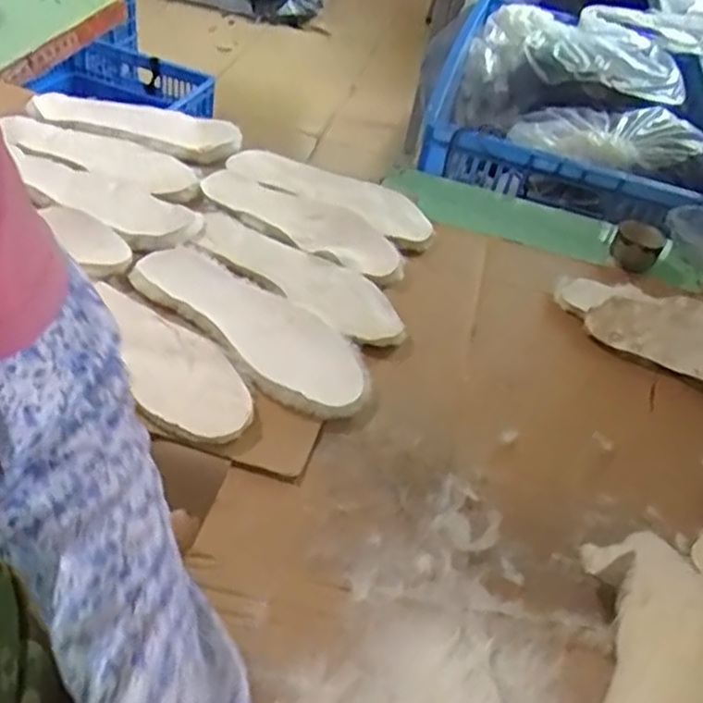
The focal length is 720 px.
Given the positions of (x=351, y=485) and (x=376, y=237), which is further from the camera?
(x=376, y=237)

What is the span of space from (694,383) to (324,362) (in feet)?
1.335

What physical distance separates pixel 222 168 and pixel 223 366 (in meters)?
0.364

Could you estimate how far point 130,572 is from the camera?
13.40 inches

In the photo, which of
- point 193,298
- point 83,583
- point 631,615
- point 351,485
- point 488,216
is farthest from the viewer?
point 488,216

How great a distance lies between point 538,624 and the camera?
49.7 centimetres

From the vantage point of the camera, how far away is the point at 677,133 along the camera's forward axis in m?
1.136

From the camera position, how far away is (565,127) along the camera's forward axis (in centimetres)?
115.3

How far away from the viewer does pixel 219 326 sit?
714 millimetres

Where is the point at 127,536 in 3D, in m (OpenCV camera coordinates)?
(-0.107, 0.088, 0.344)

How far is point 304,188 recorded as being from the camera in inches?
36.09

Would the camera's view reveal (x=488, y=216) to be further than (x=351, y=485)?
Yes

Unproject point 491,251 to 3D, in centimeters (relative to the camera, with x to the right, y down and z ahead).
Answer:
(18.0, -12.9, 92.9)

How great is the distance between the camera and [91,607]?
33.5 centimetres

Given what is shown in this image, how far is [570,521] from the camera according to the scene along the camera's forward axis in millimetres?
633

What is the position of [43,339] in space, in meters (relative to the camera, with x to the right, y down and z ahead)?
(-0.138, -0.005, 0.323)

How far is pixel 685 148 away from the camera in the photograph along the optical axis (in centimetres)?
110.6

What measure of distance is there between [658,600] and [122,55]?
2.017 metres

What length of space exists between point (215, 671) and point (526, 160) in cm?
85.3

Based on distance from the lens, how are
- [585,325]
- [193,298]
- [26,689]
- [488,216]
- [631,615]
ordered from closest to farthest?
[26,689] < [631,615] < [193,298] < [585,325] < [488,216]

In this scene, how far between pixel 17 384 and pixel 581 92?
1191 mm

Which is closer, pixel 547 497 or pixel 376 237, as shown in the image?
pixel 547 497

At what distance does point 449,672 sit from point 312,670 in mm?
91
